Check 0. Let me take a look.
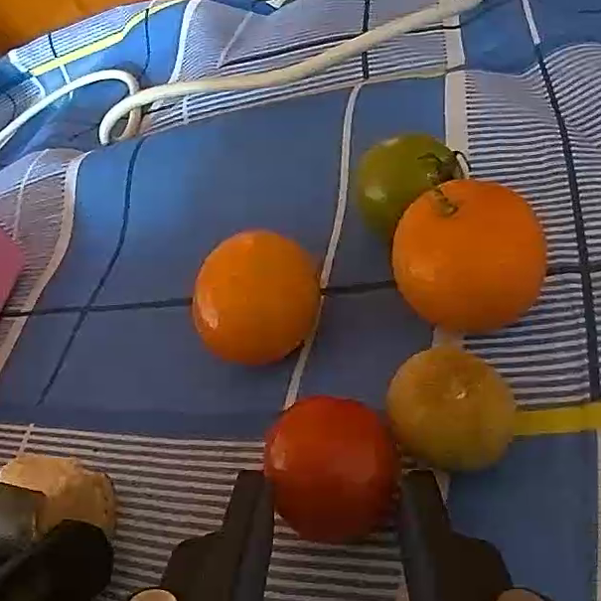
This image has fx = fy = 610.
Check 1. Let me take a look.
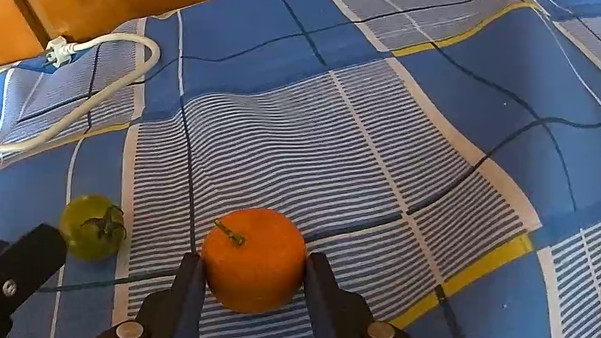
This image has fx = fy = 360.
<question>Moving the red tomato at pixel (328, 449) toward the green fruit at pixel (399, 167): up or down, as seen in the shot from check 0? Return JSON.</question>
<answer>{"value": "up"}</answer>
